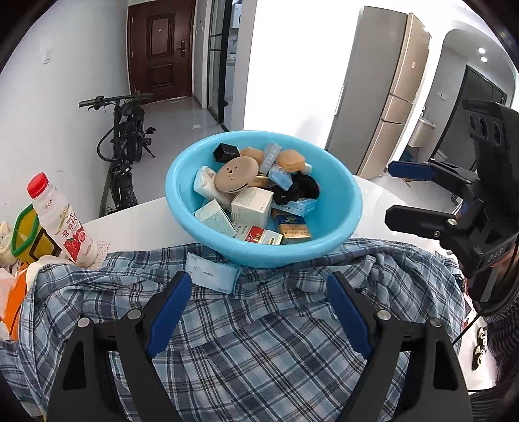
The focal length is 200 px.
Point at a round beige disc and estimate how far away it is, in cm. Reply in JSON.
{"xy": [237, 173], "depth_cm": 33.3}
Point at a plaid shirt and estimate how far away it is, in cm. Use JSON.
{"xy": [259, 343], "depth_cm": 23.5}
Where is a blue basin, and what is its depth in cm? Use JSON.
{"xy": [340, 198], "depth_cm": 31.9}
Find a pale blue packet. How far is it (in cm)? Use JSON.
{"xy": [211, 275], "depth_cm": 26.8}
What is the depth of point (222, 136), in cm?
36.9
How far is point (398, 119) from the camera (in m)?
1.31
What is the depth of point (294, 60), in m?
1.14
